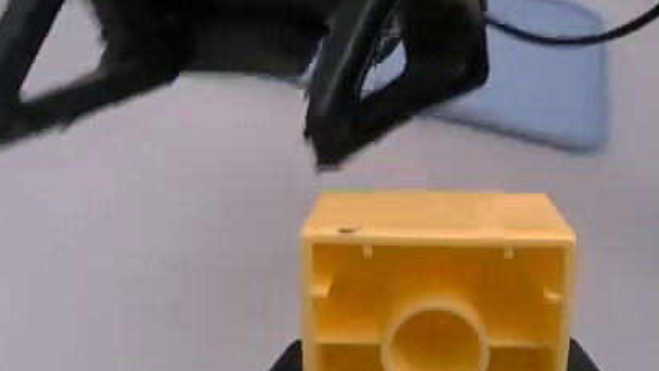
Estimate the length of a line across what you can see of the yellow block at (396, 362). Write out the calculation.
Physical size ≈ 3.0 cm
Edge pixels: (305, 362), (565, 362)
Size in the image = 565 - 305 = 260 px
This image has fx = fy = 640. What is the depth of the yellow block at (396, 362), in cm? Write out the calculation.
Distance = focal length · physical size / size in the image = 640 · 3.0 / 260 = 7.4 cm
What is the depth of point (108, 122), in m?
0.482
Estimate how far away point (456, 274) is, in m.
0.075
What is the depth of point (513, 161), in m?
0.513
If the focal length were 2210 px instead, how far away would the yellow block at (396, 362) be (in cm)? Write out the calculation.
Distance = focal length · physical size / size in the image = 2210 · 3.0 / 260 = 25.5 cm
